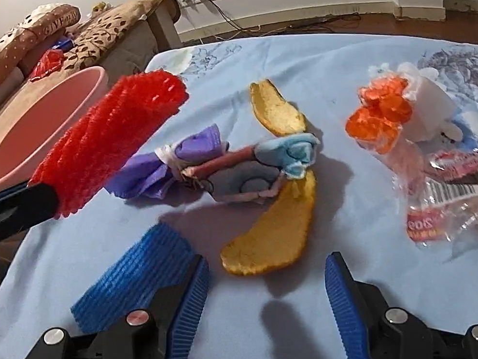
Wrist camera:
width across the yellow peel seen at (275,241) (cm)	3.0
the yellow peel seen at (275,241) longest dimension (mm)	57
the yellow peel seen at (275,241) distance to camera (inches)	6.0
